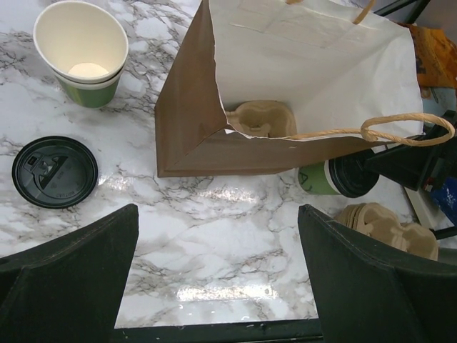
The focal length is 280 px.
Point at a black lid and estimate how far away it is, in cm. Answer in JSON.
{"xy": [54, 168], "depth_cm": 35.6}
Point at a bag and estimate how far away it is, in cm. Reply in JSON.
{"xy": [341, 73], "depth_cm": 35.2}
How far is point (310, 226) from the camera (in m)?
0.129
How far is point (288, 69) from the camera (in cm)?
34.6
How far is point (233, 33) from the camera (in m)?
0.267
